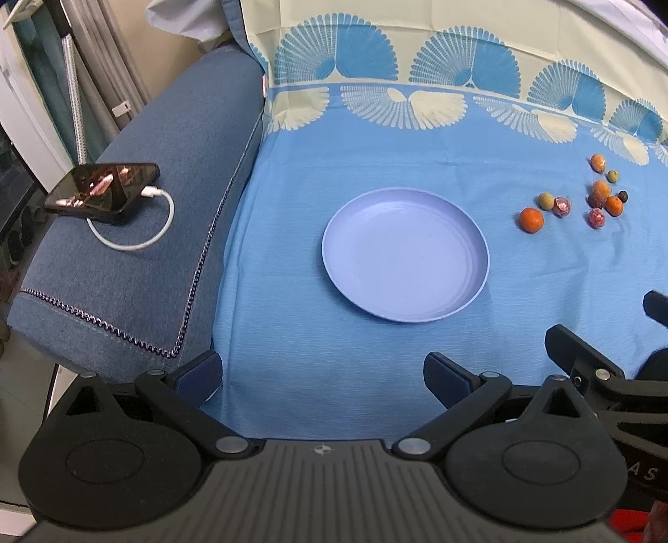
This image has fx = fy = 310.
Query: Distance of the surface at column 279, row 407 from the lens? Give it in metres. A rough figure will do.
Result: 0.29 metres
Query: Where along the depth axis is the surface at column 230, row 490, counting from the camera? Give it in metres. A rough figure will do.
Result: 0.05 metres
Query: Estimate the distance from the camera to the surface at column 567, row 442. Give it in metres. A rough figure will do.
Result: 0.05 metres
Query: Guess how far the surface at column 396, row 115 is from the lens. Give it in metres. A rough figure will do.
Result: 0.55 metres
